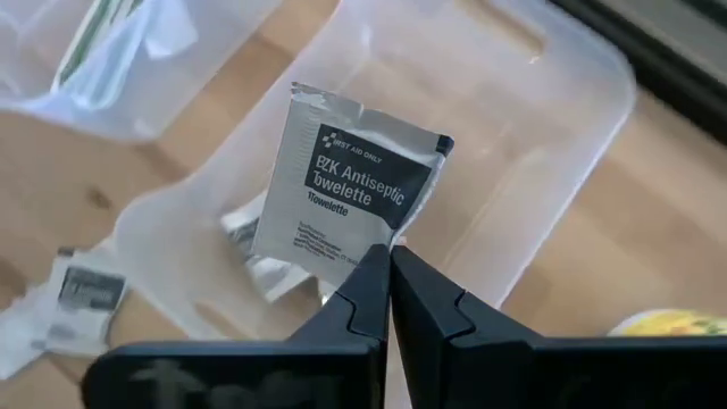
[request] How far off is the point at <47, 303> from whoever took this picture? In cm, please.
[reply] 21.3 centimetres
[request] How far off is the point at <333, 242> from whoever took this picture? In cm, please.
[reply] 11.5 centimetres
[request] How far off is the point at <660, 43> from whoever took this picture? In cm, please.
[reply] 22.8 centimetres
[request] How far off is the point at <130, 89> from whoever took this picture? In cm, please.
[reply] 22.8 centimetres
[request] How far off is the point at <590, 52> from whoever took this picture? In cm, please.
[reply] 24.1 centimetres
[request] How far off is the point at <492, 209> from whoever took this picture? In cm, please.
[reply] 22.5 centimetres
